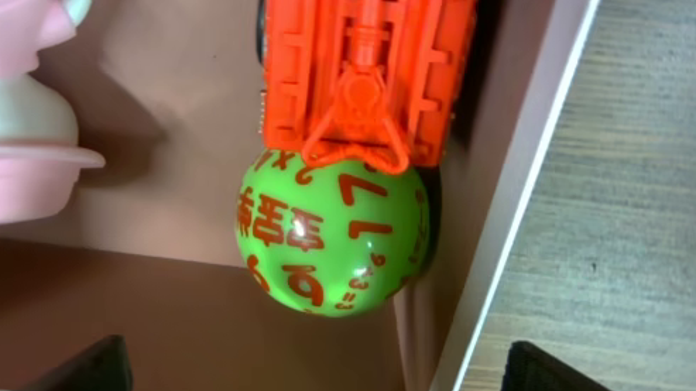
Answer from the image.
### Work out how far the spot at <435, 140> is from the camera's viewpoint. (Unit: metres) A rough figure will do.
0.11 meters or so.

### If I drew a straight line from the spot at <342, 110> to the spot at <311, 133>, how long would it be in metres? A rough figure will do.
My estimate is 0.01 meters.

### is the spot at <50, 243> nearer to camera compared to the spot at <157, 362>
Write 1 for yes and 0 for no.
0

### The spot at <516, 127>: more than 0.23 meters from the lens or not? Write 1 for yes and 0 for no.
0

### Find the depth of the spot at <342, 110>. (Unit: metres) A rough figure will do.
I'd estimate 0.10 meters.

